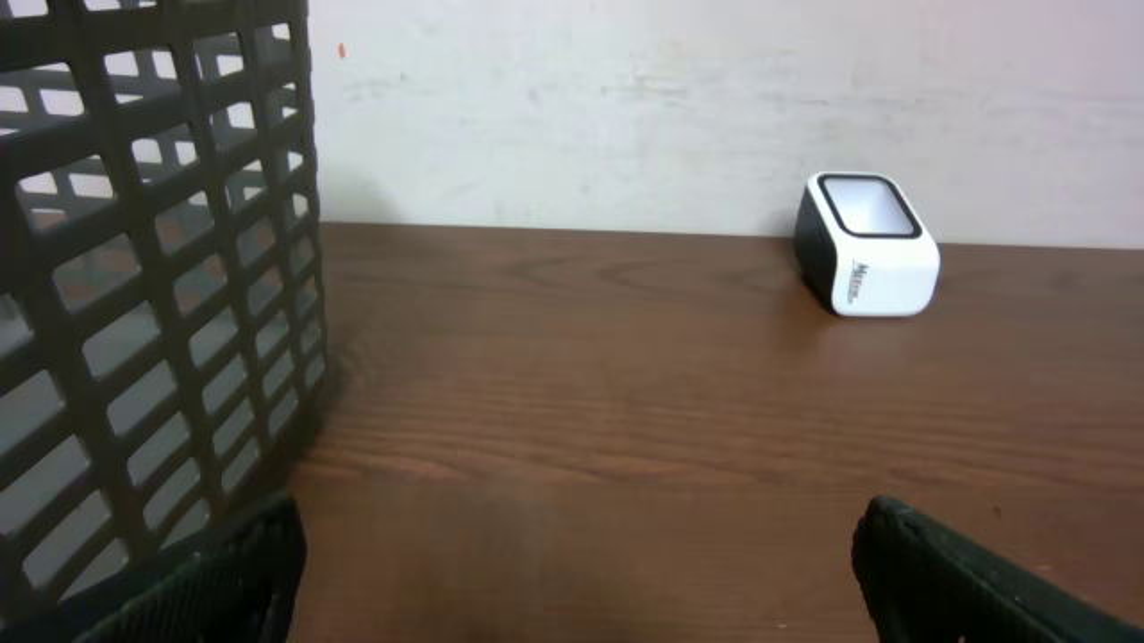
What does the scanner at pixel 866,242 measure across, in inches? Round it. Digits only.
5
